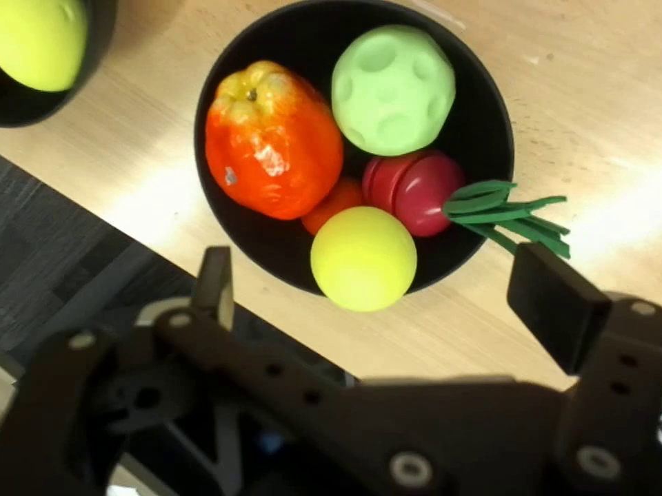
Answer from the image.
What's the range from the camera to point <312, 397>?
about 83 millimetres
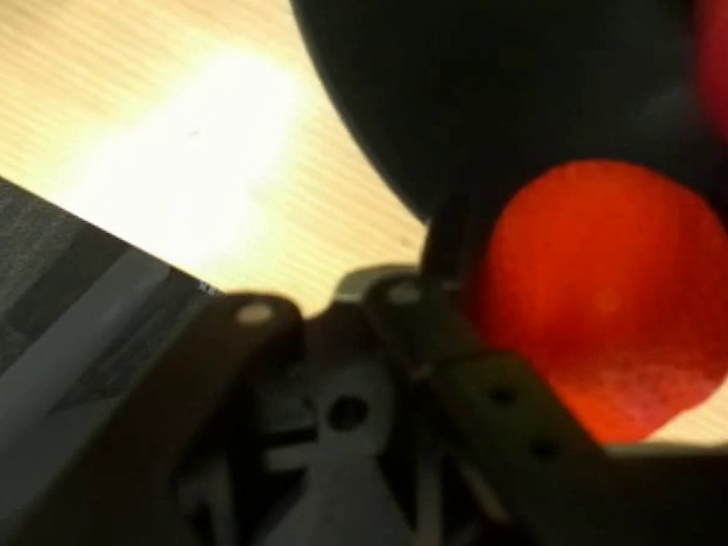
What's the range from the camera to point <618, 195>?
about 136 millimetres
